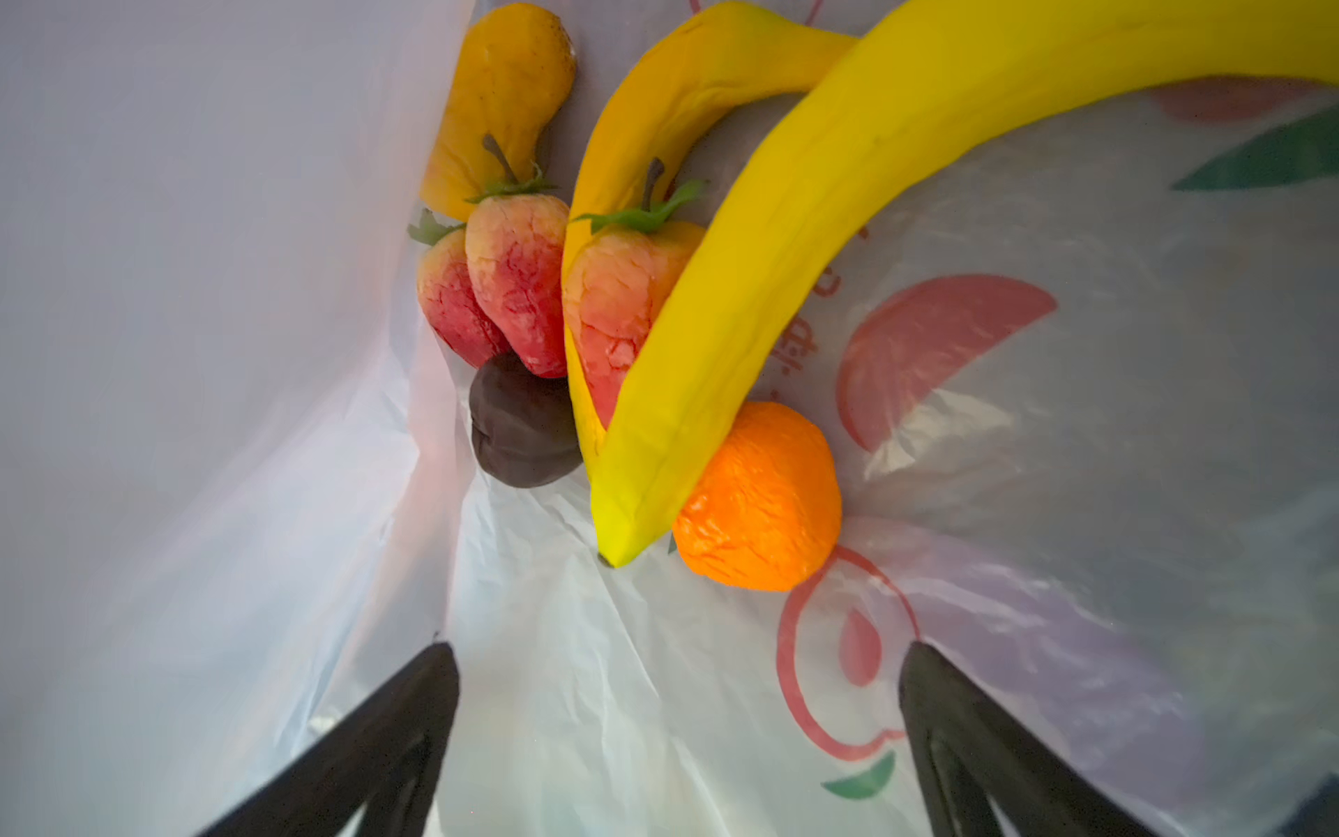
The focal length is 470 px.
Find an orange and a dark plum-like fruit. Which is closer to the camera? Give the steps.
Orange: at (760, 499), depth ~ 13.4 cm
Dark plum-like fruit: at (522, 427), depth ~ 19.5 cm
Depths: 13.4 < 19.5
Closer: orange
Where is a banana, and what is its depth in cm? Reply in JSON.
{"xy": [796, 254], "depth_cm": 10.9}
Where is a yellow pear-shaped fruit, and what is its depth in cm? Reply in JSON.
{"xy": [499, 95], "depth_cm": 17.7}
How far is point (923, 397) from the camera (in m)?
0.134
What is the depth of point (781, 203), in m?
0.105
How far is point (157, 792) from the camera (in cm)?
26.9
